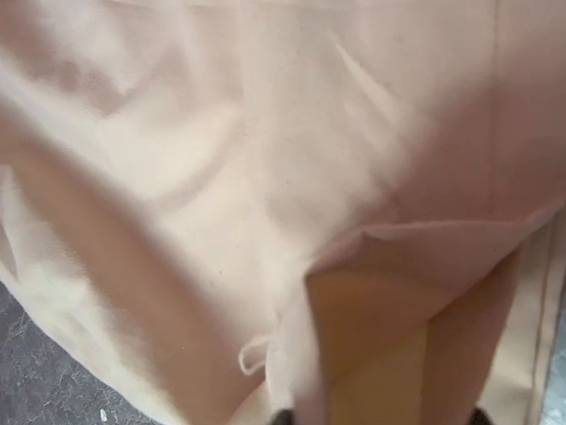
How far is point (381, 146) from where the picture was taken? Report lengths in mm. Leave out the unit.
133
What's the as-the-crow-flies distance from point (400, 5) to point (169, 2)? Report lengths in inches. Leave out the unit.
4.2
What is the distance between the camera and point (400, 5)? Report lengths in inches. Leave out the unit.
4.9
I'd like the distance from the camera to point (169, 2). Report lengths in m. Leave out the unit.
0.191
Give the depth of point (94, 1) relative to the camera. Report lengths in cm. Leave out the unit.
21.9
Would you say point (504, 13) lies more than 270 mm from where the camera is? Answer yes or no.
No
